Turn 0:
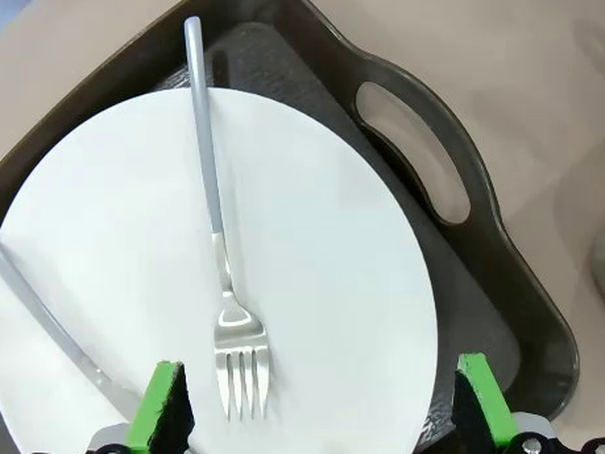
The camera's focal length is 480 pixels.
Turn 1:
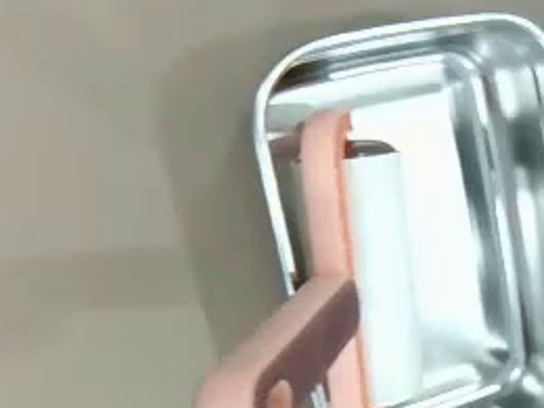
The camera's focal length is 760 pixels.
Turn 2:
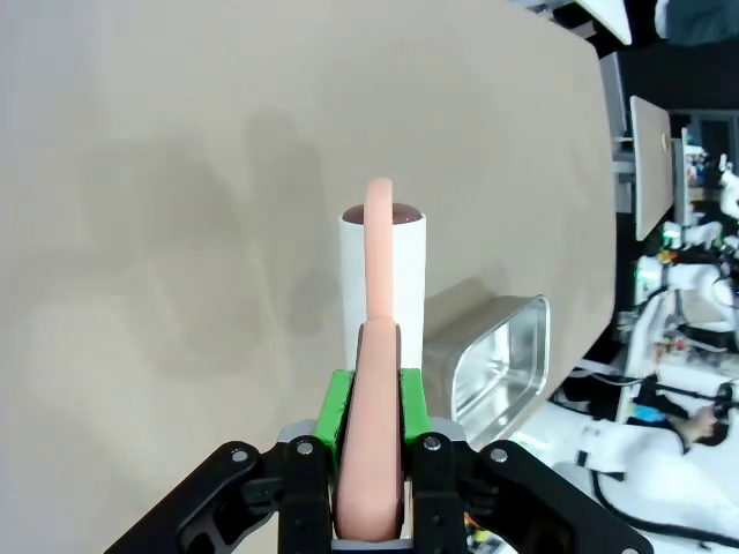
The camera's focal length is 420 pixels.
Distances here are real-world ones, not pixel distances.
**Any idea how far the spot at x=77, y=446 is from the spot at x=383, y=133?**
About 0.308 m.

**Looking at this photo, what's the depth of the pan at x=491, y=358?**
About 0.467 m.

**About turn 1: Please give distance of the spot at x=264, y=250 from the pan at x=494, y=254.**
About 0.109 m.

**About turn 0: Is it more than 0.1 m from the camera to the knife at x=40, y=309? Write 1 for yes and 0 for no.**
1

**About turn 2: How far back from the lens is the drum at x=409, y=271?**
About 0.195 m.

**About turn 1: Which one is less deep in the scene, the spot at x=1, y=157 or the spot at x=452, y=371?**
The spot at x=1, y=157.

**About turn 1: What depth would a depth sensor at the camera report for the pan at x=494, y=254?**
About 0.344 m.

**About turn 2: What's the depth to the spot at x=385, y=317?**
About 0.179 m.

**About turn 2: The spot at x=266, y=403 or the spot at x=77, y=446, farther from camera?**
The spot at x=266, y=403.

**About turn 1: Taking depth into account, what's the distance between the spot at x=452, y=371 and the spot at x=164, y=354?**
About 0.136 m.

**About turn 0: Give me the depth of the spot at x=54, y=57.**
About 0.286 m.

